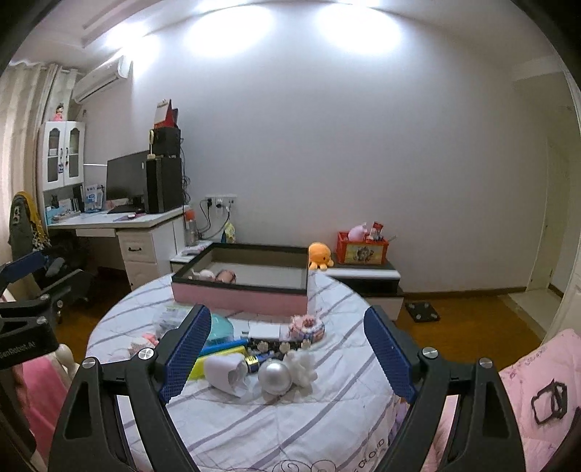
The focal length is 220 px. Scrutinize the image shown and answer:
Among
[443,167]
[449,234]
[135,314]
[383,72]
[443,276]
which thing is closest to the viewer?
[135,314]

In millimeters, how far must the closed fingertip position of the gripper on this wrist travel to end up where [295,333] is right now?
235

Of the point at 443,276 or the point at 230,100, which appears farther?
the point at 443,276

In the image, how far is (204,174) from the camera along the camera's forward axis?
4.940 ft

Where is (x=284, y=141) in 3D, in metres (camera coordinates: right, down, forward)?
(-0.008, -0.732, 1.397)

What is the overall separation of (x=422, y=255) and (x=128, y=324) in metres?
1.880

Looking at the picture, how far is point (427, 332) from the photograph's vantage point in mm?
1273

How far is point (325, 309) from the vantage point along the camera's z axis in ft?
1.406

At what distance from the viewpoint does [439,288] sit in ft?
5.444

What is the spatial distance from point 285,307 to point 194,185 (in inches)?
56.99

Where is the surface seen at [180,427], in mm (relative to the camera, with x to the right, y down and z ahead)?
(-120, 203, 173)

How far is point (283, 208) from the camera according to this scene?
1551 millimetres

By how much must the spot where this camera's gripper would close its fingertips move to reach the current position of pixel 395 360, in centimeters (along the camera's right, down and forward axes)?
(4.2, 0.7, -5.6)

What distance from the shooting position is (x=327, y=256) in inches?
52.81

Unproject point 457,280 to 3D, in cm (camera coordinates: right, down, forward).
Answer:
(159.3, 29.1, 162.5)

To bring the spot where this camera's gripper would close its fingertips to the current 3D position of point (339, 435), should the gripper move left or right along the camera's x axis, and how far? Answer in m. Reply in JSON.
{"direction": "right", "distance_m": 0.058}

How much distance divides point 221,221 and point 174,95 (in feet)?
3.717

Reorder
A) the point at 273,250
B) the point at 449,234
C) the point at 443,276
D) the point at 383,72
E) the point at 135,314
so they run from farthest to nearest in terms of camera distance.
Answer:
the point at 443,276
the point at 449,234
the point at 383,72
the point at 273,250
the point at 135,314

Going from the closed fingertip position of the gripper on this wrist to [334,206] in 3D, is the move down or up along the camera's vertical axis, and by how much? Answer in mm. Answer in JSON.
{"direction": "up", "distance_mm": 339}

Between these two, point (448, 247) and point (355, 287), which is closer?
point (355, 287)

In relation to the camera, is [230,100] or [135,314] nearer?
[135,314]

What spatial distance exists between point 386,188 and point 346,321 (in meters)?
1.347

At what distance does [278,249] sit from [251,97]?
1.292m

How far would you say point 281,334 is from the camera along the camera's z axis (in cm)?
35.5

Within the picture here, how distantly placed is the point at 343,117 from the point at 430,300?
165.8cm

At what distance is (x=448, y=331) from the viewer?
1243 mm

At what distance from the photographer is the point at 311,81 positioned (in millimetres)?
1237
